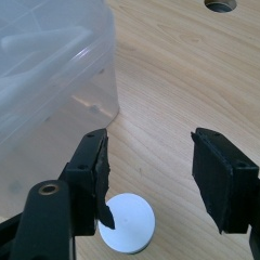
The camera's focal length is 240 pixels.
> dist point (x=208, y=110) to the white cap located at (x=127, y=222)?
About 16.5 cm
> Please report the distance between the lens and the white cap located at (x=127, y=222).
About 16.5 cm
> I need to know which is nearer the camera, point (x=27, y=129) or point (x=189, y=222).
Point (x=27, y=129)
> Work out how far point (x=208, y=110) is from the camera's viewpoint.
About 27.0 cm
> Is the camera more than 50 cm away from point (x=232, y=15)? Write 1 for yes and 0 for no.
0
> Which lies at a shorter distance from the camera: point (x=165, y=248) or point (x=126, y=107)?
Point (x=165, y=248)
